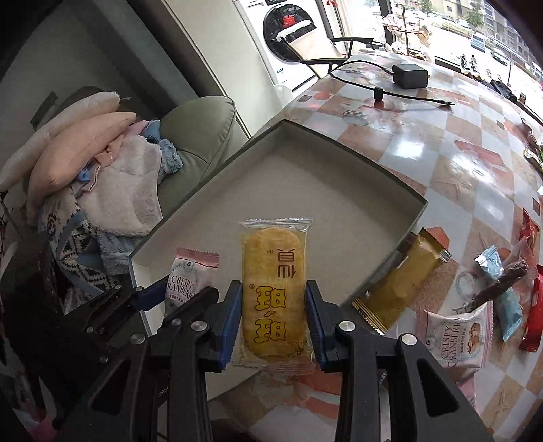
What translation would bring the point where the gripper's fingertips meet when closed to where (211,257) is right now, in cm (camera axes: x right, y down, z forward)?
(-5.4, -1.5, 4.1)

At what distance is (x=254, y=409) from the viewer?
0.145 m

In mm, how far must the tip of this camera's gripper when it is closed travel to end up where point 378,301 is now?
91

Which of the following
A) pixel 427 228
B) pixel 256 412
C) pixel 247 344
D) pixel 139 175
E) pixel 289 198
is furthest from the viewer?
pixel 139 175

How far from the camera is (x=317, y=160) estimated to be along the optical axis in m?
0.242

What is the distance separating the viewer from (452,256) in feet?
0.477

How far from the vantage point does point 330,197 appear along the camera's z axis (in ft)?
0.707

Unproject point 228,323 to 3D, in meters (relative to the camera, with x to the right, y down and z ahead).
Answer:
(-0.019, 0.038, 0.081)

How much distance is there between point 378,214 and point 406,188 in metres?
0.040

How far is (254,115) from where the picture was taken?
89.9cm

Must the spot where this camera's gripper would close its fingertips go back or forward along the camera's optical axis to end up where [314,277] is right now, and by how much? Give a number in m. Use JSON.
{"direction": "forward", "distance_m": 0.056}

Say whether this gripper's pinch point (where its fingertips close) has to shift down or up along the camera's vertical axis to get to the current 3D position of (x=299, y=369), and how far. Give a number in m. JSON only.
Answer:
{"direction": "down", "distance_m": 0.043}

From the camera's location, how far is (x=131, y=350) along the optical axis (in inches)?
2.22

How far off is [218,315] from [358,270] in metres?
0.134

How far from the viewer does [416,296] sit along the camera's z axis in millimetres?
147

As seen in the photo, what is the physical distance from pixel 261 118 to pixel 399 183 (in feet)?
3.126

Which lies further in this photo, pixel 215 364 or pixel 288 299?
pixel 288 299

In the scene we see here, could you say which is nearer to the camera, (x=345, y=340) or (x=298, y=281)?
(x=345, y=340)

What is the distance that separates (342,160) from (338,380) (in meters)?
0.218

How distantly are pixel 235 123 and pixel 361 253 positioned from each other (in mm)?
584

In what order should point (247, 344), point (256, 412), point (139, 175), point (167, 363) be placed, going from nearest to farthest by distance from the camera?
point (167, 363) → point (247, 344) → point (256, 412) → point (139, 175)

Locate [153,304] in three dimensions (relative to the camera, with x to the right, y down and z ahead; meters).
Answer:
(-0.106, 0.063, 0.155)

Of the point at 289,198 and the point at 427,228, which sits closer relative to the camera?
the point at 427,228

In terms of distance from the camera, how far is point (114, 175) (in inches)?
17.38

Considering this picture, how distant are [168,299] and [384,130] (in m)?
0.321

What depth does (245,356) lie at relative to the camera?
10.3 cm

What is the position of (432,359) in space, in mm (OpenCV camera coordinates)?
(58, 47, 49)
